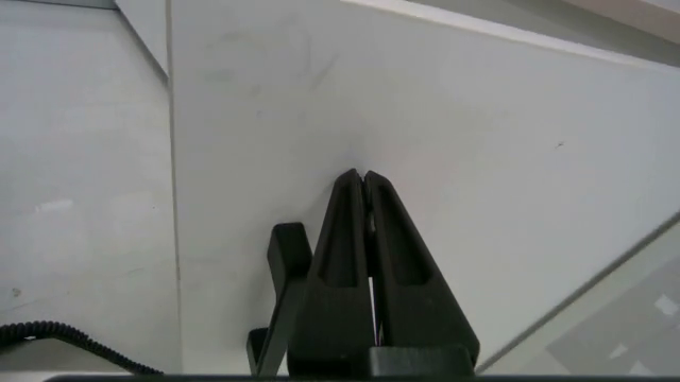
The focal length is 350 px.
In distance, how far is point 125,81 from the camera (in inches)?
36.74

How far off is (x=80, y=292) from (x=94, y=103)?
0.47 metres

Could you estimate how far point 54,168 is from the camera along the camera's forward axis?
74.1cm

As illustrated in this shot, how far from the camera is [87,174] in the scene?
0.77 m

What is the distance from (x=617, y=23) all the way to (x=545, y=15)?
61mm

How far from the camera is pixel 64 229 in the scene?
699 millimetres

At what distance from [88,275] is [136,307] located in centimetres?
10.9

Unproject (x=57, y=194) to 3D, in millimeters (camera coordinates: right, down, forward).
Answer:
(-588, 4, 721)

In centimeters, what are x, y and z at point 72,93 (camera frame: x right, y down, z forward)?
(-65.0, -24.3, 84.0)

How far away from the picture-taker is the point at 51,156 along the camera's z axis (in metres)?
0.75

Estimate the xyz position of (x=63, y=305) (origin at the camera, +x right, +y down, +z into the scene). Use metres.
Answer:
(-0.512, 0.209, 0.640)

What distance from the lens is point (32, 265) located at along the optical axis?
636 mm

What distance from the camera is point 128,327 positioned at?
0.67 meters

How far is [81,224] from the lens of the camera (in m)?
0.71

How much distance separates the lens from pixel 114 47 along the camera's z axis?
96.6 cm
